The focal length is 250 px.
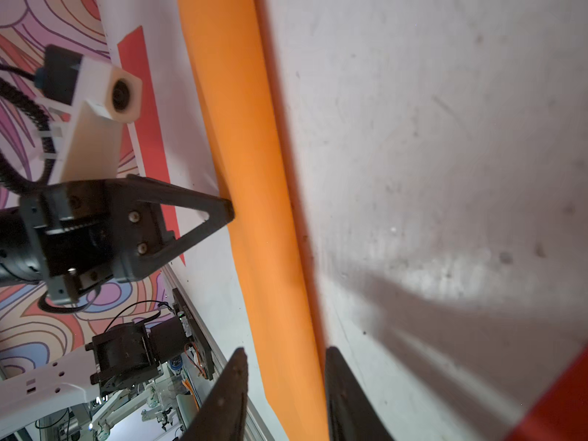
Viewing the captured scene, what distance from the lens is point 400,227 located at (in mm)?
80

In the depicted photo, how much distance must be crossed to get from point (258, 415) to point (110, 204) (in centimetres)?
24.6

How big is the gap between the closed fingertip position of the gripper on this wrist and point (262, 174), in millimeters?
76

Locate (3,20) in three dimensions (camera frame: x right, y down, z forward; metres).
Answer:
(-0.538, -0.345, 0.442)

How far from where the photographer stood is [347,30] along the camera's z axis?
0.244ft

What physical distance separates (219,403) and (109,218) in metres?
0.152

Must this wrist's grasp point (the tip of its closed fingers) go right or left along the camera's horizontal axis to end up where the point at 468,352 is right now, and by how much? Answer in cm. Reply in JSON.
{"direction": "right", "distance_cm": 5.2}

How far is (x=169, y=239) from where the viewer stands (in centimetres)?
20.3

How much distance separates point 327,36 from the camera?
8.0cm

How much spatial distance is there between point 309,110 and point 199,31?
7.3 cm

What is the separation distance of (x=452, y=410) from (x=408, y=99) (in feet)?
0.301

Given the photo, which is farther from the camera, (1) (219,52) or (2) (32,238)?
(2) (32,238)

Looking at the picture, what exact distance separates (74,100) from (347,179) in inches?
7.29

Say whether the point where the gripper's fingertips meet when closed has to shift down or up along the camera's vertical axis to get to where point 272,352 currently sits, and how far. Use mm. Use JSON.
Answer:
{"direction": "down", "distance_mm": 34}

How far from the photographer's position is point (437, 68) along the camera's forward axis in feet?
0.195

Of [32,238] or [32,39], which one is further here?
[32,39]

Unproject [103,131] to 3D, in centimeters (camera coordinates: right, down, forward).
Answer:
(-13.9, -6.1, 17.7)

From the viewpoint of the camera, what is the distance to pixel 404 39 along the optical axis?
0.063 metres

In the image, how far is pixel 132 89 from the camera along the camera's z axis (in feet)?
0.592

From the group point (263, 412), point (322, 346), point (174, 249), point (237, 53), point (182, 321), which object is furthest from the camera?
point (182, 321)

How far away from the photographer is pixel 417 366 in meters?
0.088

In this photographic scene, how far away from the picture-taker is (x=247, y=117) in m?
0.112

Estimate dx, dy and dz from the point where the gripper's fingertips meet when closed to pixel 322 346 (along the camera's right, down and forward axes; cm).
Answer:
(1.7, 1.3, 3.9)

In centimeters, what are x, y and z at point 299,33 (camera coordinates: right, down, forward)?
(0.2, -6.3, 8.9)

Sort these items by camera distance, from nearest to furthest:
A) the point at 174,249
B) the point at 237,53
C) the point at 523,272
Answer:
the point at 523,272, the point at 237,53, the point at 174,249

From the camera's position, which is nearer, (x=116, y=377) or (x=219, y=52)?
(x=219, y=52)

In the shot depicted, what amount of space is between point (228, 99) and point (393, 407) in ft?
0.474
